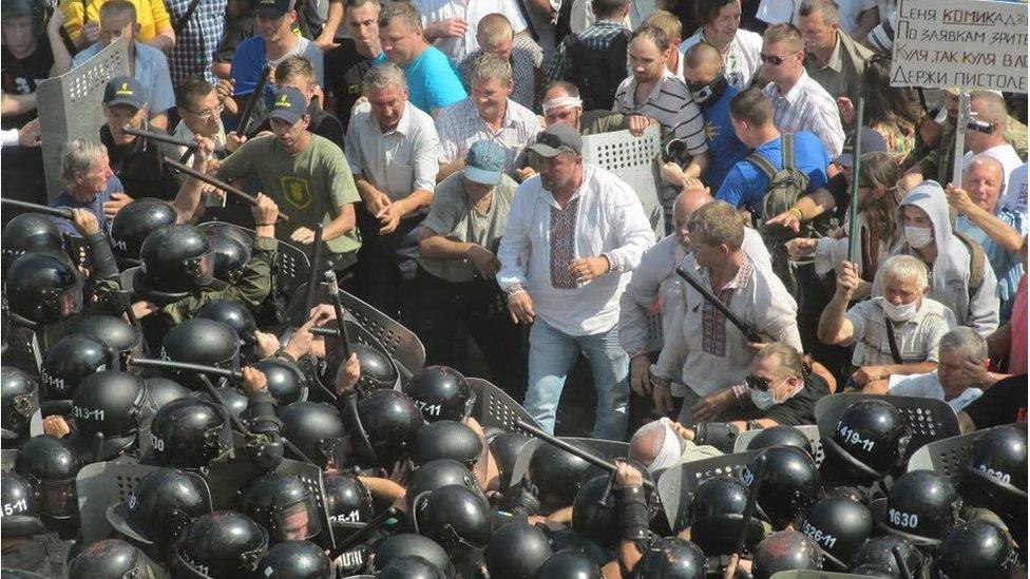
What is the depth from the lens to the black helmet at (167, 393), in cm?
1906.2
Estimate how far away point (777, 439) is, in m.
17.437
